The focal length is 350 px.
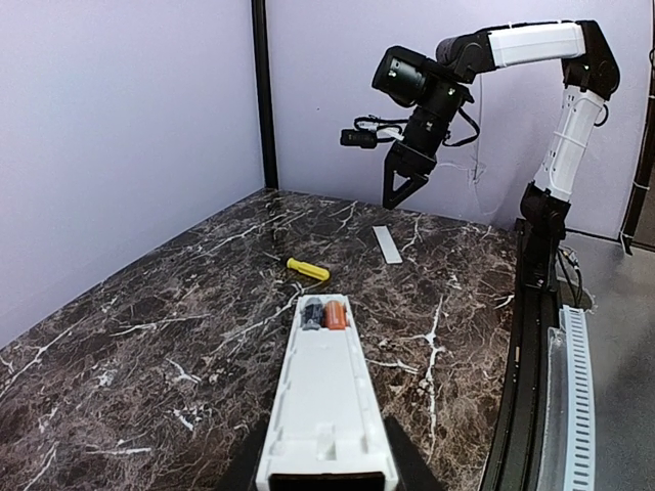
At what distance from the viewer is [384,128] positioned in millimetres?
488

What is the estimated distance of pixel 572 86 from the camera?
427 mm

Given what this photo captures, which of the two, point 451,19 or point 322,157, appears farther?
point 322,157

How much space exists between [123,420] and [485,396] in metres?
0.429

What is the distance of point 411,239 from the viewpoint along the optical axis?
699 mm

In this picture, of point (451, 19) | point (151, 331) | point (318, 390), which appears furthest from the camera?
point (451, 19)

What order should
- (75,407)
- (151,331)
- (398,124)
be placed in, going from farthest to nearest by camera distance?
(398,124) > (151,331) > (75,407)

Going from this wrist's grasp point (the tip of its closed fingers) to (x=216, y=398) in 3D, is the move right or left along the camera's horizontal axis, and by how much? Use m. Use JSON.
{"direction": "left", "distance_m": 0.124}

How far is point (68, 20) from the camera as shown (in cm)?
43.3

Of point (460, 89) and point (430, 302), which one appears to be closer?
point (460, 89)

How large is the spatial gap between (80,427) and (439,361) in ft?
1.507

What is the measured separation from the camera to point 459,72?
0.395 meters

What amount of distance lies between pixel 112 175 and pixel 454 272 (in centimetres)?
68.8

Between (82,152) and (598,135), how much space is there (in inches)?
42.45

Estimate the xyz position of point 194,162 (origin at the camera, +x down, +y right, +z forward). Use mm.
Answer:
(-209, -307, 816)

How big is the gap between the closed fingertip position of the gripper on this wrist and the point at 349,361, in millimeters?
30

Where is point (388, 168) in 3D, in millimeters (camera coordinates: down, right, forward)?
(-108, 95, 468)

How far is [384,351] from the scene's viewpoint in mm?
439

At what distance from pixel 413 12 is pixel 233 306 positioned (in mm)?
743

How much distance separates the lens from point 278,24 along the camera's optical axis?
33.50 inches

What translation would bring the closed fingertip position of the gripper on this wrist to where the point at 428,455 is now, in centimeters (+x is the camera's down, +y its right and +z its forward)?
(15.6, 10.7, 20.6)

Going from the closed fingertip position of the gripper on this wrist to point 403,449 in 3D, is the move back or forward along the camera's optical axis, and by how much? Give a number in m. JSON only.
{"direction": "back", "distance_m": 0.021}

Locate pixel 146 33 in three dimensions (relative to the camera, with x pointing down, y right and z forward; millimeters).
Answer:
(-458, -369, 594)

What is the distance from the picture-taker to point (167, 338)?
47.0 centimetres

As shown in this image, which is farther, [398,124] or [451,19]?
[451,19]

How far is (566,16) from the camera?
1.652ft
